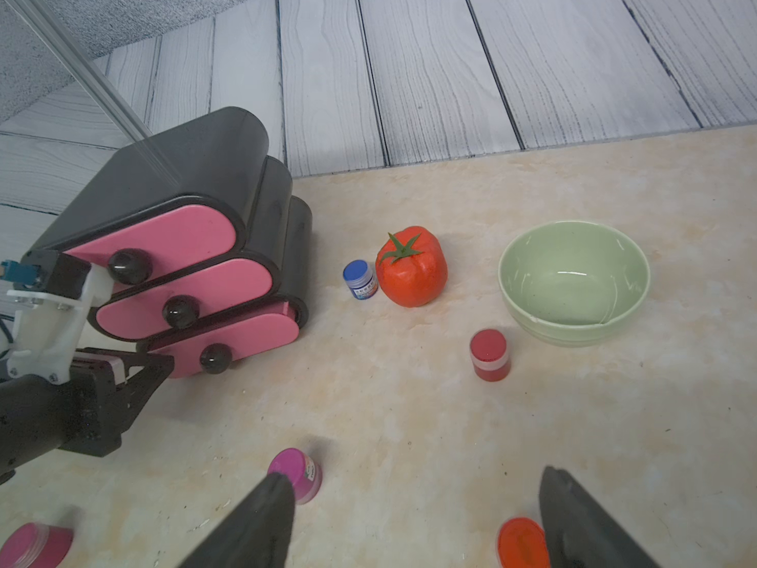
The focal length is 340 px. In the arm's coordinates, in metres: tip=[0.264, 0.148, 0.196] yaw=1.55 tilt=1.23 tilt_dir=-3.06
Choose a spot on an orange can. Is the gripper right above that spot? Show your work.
Orange can: at (520, 541)
Where the gripper would land: (495, 563)
Gap right in the picture ≈ 0.020 m
Gap up in the picture ≈ 0.006 m
Picture right, in the arm's axes = (cos(yaw), sin(yaw)) = (cos(1.55), sin(1.55)) = (0.021, 1.000)
Picture up, in the arm's axes = (-sin(yaw), cos(yaw)) = (-1.000, 0.021)
Move = gap right * picture right + gap up * picture up = 0.020 * (0.021, 1.000) + 0.006 * (-1.000, 0.021) = (-0.006, 0.020) m
Goal = tip + move = (0.264, 0.148) + (-0.006, 0.020) = (0.258, 0.168) m
Distance to move = sqrt((-0.006)^2 + 0.020^2) = 0.021 m
Lined up (within 0.02 m)? 0.021 >= 0.02, so no
